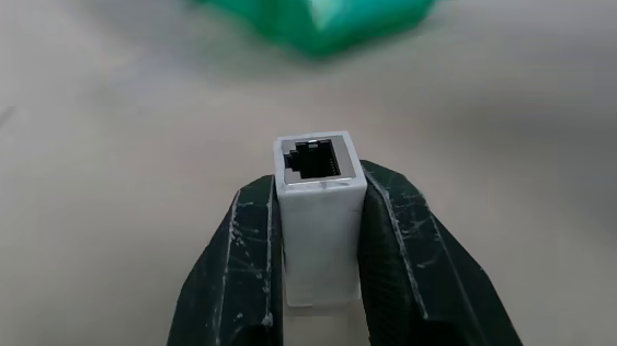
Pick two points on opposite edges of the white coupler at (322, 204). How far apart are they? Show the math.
Physical size ≈ 3.9 cm
Edges: (317, 132), (330, 306)
Size in the image = √((330 − 317)² + (306 − 132)²) = 174 px
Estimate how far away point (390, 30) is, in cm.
23.7
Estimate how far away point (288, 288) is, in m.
0.096
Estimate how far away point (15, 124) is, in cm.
18.6
